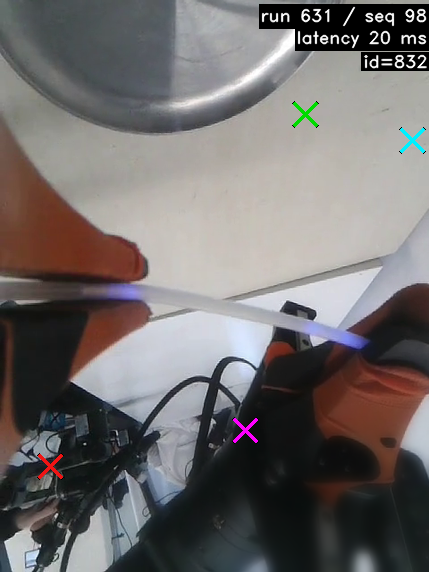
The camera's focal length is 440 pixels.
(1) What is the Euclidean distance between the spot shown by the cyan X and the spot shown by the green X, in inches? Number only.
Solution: 7.3
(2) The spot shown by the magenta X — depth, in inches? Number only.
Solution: 9.3
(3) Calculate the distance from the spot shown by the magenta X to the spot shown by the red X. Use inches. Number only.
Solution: 51.3
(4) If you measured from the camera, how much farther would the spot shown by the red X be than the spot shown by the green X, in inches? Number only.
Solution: 33.5
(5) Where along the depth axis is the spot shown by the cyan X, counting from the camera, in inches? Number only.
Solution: 22.5
